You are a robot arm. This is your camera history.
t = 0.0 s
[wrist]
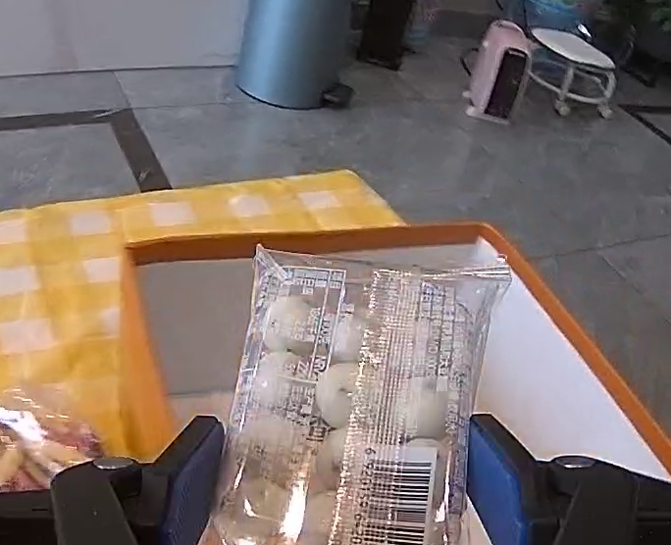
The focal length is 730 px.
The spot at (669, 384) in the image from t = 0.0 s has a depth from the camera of 1.18 m.
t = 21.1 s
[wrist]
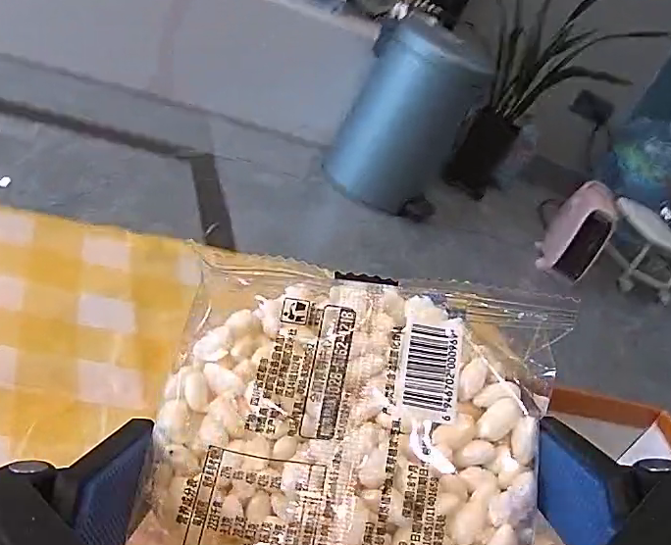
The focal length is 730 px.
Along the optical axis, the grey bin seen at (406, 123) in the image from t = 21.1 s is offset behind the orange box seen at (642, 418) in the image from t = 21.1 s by 1.18 m.
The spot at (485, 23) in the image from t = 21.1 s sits 1.93 m from the camera.
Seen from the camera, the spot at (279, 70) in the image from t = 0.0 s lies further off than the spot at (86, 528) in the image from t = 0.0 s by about 1.52 m.
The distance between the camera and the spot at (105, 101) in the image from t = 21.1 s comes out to 1.45 m.
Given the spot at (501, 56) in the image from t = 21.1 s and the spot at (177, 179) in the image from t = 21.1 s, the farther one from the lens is the spot at (501, 56) in the image from t = 21.1 s.
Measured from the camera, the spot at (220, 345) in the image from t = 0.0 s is 0.39 m away.
